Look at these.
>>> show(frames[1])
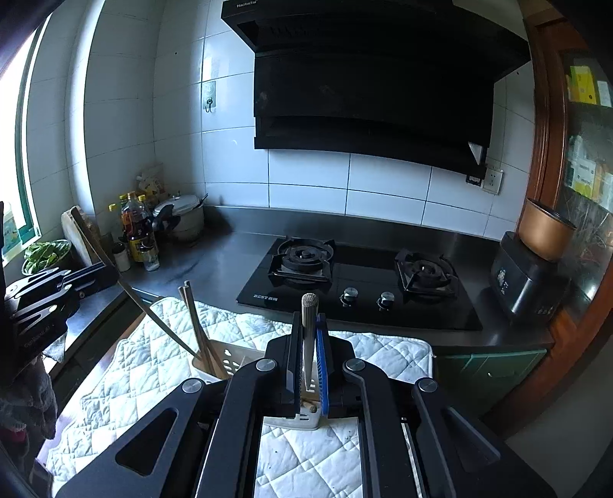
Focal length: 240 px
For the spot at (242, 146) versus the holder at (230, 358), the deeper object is the spot at (242, 146).
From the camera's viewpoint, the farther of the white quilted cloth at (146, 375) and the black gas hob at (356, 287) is the black gas hob.
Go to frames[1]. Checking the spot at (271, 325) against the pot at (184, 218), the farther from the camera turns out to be the pot at (184, 218).
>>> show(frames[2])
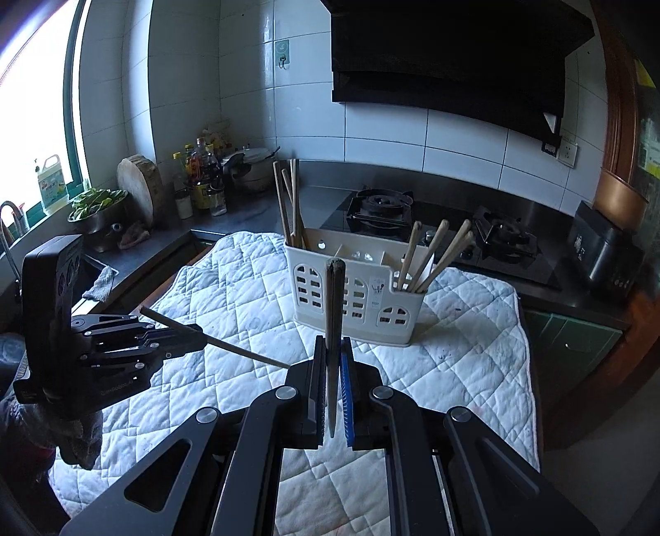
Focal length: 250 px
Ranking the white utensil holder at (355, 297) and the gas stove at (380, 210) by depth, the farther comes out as the gas stove.
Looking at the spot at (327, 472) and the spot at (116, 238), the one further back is the spot at (116, 238).
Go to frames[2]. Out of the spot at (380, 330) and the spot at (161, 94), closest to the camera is the spot at (380, 330).
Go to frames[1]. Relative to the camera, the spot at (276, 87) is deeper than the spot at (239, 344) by 166 mm.
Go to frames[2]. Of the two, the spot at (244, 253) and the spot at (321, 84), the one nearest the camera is the spot at (244, 253).
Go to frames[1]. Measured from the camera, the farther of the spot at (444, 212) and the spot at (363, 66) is the spot at (444, 212).
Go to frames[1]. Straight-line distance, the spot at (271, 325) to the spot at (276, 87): 779 mm.
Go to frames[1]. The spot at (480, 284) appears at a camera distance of 738 mm.
